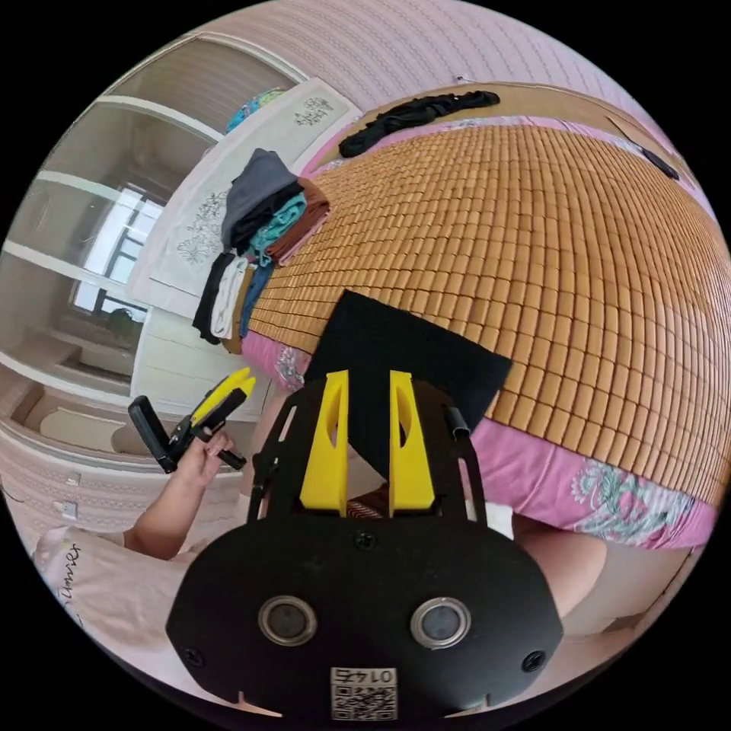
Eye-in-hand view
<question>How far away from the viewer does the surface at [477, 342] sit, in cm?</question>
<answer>About 24.3 cm.</answer>
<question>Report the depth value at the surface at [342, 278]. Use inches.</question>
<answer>About 16.0 in.</answer>
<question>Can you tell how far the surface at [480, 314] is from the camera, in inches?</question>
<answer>About 9.7 in.</answer>
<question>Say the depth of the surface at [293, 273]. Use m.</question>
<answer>About 0.539 m.</answer>
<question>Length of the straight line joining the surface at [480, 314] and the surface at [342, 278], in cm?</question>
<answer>About 28.0 cm.</answer>
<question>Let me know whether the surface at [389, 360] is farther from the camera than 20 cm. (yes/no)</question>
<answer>Yes.</answer>
